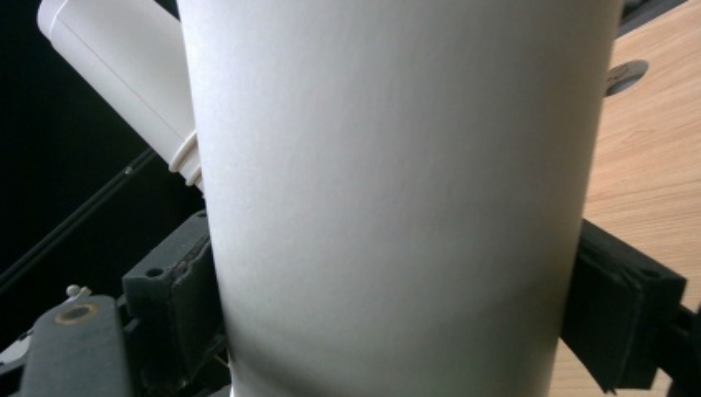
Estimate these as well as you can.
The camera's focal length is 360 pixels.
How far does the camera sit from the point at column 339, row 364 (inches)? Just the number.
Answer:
2.4
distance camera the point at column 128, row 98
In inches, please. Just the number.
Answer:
9.0
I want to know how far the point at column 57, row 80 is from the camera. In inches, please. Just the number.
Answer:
46.3
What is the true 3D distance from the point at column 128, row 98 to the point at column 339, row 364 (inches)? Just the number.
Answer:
9.3
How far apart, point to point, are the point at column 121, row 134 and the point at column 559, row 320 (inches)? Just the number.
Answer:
59.5
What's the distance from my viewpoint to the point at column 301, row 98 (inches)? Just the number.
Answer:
1.9
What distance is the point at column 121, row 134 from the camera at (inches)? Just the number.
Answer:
50.6
